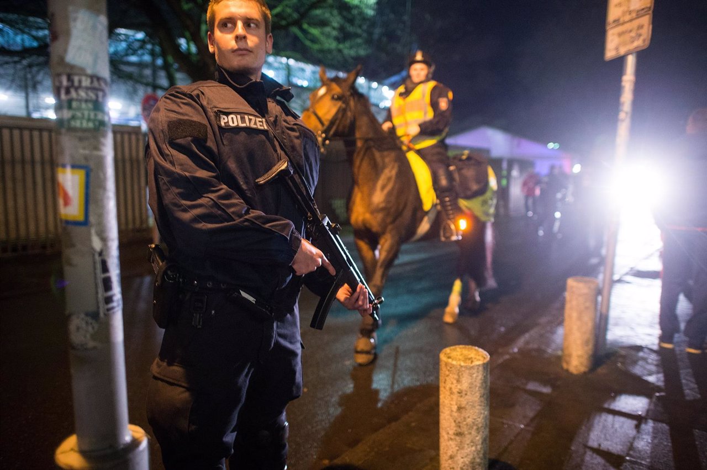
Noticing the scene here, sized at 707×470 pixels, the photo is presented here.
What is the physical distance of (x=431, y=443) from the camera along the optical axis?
10.1ft

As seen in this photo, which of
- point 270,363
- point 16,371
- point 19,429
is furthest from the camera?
point 16,371

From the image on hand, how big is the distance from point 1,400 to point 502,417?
3.76 metres

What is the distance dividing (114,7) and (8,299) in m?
10.9

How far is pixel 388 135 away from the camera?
495 centimetres

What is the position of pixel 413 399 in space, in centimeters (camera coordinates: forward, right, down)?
(379, 49, 132)

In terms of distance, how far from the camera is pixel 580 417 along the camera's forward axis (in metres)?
3.40

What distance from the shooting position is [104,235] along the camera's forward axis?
4.91 ft

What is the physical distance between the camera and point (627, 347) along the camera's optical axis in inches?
193

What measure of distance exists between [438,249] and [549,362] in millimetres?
6903

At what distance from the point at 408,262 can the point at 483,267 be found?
3541 mm

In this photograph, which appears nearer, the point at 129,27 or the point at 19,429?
the point at 19,429

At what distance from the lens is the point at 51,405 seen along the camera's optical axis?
354 cm

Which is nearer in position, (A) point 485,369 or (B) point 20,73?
(A) point 485,369

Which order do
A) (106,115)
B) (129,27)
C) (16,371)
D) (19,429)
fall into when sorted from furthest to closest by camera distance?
(129,27), (16,371), (19,429), (106,115)

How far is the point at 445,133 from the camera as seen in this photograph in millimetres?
5586

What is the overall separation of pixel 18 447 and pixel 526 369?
12.9 ft

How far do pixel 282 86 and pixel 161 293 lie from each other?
997 mm

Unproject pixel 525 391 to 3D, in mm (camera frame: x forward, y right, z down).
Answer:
(3850, 1402, 1278)

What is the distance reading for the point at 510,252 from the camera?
1131cm

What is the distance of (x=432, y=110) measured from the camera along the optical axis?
5.21 metres

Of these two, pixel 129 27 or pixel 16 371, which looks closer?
pixel 16 371

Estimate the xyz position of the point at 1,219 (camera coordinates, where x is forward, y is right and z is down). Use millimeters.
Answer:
(8336, -6213, -273)
